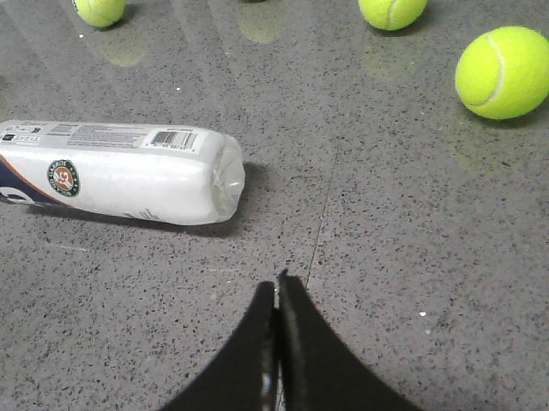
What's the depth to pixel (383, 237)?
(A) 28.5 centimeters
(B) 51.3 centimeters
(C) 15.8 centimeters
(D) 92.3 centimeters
A
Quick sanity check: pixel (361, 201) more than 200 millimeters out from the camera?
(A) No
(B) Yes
B
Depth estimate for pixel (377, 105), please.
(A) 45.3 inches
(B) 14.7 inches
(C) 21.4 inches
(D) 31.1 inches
B
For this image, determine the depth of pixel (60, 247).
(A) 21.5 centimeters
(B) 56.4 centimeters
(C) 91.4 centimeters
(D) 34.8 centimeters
D
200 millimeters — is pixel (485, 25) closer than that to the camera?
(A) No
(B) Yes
A
